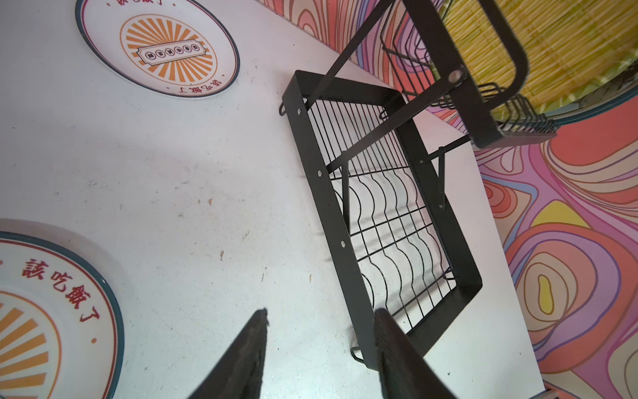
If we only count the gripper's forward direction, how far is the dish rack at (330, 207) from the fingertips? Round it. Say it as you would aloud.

Twenty centimetres

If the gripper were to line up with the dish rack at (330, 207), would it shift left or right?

Right

